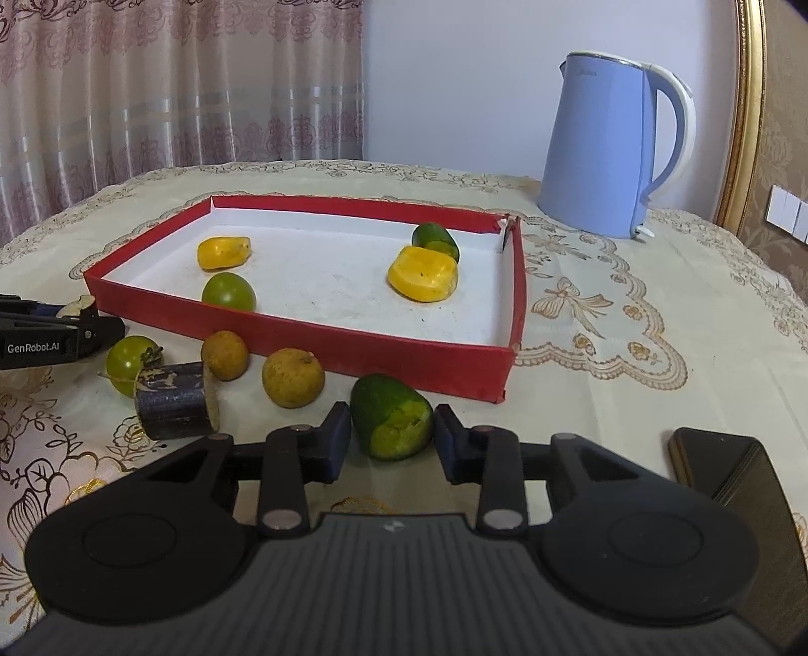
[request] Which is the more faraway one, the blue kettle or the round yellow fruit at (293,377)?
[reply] blue kettle
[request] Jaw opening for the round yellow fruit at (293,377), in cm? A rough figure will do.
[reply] 3
